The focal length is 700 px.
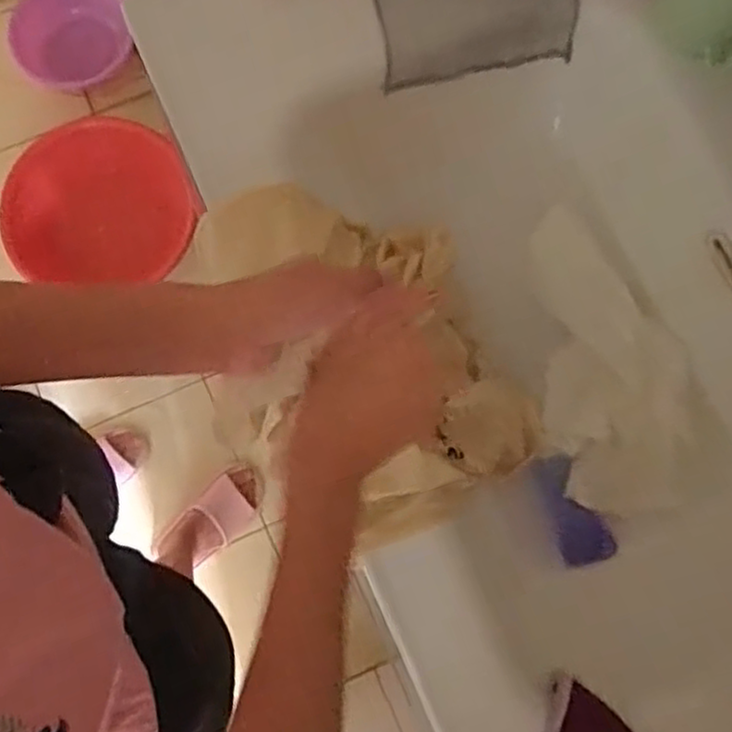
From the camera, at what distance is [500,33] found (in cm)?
60.5

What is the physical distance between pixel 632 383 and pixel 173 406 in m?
0.863

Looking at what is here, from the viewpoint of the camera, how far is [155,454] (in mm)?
1286

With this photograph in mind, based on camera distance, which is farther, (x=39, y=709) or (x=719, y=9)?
(x=719, y=9)

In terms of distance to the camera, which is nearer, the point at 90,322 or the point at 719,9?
the point at 90,322

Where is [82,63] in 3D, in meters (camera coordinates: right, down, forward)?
(-0.574, -0.614, 1.310)

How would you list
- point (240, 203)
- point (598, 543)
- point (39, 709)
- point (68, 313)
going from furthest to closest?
point (598, 543) → point (240, 203) → point (68, 313) → point (39, 709)

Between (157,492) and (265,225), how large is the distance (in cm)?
85.6

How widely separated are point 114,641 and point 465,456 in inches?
12.46

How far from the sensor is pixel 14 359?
345 mm

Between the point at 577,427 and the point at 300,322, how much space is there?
36.7cm

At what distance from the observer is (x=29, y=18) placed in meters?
1.314

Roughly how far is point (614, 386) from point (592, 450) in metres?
0.060

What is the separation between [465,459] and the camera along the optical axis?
0.570 metres

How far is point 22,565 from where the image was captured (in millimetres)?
316

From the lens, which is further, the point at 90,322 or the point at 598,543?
the point at 598,543

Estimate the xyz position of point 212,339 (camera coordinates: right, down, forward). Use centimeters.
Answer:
(-8.4, -1.5, 37.0)

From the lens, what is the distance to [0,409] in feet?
1.986

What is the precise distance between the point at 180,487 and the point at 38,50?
935 mm

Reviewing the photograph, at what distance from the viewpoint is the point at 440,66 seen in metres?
0.604

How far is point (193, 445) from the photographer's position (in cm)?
128.4

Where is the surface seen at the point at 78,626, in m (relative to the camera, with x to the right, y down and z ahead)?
(-0.133, 0.118, 0.317)

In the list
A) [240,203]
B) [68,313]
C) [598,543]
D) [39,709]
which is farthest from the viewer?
[598,543]
